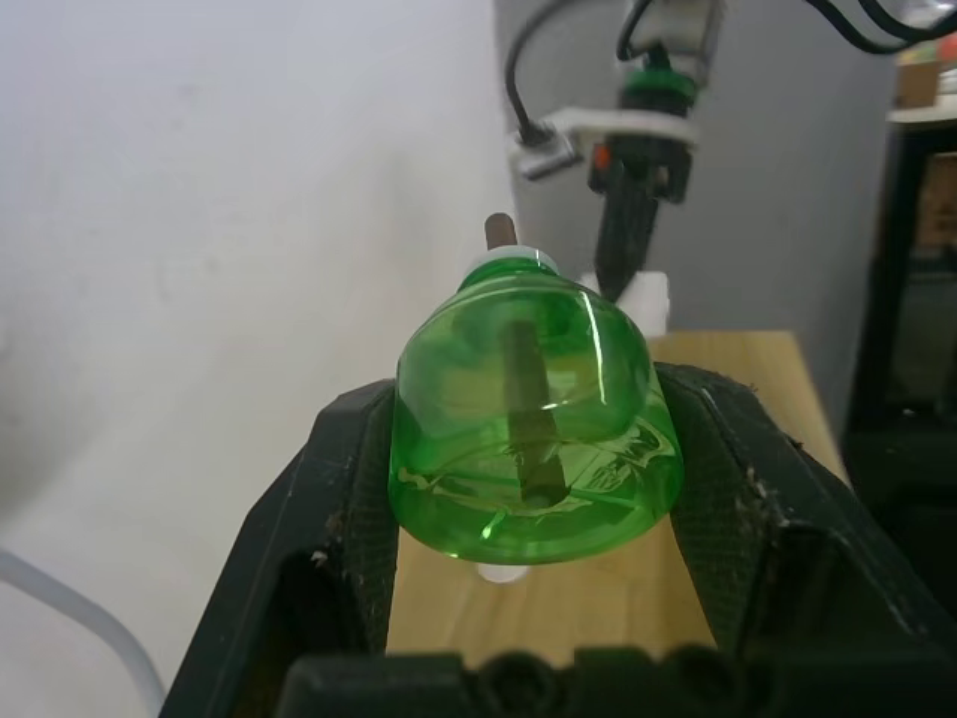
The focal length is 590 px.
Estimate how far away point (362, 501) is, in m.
0.073
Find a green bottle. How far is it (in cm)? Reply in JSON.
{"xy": [573, 459], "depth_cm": 8.1}
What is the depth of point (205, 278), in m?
0.344
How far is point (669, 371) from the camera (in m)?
0.095
